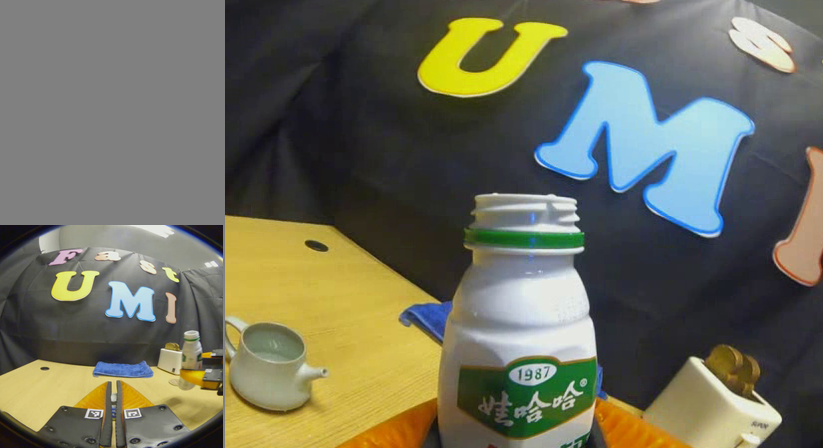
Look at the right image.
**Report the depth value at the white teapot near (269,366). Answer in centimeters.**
15.2cm

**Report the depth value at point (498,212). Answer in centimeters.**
9.4cm

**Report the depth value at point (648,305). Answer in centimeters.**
48.6cm

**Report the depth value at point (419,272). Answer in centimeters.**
62.0cm

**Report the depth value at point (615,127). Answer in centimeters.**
51.8cm

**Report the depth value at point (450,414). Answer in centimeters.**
8.4cm

